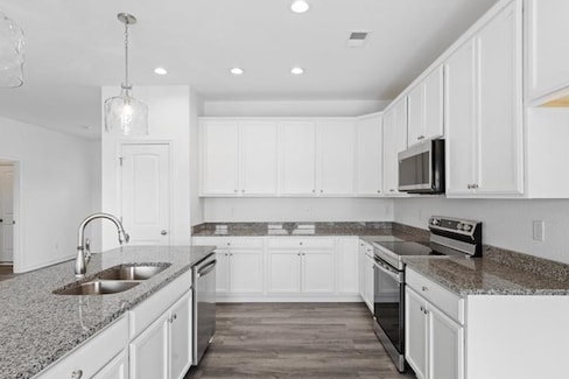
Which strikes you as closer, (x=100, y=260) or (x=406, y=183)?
(x=100, y=260)

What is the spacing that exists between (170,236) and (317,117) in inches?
99.6

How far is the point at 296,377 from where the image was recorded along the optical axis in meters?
2.62

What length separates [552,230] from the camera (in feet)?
6.52

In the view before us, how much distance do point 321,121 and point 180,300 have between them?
3.20 meters

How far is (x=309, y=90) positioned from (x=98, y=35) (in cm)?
245

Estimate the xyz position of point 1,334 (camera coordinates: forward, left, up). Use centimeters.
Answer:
(117, 96, -49)

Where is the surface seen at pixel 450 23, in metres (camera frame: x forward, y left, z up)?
(2.80, -1.33, 1.31)

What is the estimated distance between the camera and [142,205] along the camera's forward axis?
4.39 meters

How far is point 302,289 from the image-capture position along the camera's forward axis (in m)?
4.47

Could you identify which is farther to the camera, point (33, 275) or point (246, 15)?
point (246, 15)

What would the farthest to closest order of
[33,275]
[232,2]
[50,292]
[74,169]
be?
[74,169], [232,2], [33,275], [50,292]

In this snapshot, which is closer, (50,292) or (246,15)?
(50,292)

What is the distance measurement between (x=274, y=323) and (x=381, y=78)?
10.1 ft

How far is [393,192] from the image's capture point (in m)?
4.09

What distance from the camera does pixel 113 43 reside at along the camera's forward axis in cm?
323

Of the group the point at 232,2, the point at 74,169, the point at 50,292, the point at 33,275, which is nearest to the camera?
the point at 50,292

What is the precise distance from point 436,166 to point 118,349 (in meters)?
2.42

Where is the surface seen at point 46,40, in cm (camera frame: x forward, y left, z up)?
(316, 210, 131)

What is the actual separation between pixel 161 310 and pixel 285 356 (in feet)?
4.62

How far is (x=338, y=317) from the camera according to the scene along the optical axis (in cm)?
392

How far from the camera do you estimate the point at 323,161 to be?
4.79 meters

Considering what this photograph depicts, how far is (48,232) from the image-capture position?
278 inches
